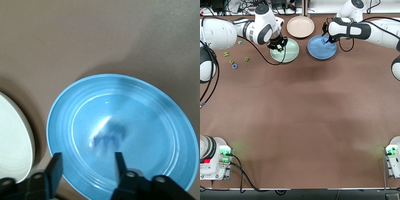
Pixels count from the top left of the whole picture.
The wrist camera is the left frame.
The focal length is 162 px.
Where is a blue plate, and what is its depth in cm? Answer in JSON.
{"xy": [152, 124], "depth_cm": 20.6}
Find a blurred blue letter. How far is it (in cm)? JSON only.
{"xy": [108, 136], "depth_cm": 23.2}
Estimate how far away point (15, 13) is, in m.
0.235
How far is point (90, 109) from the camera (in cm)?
22.7
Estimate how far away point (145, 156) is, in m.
0.221
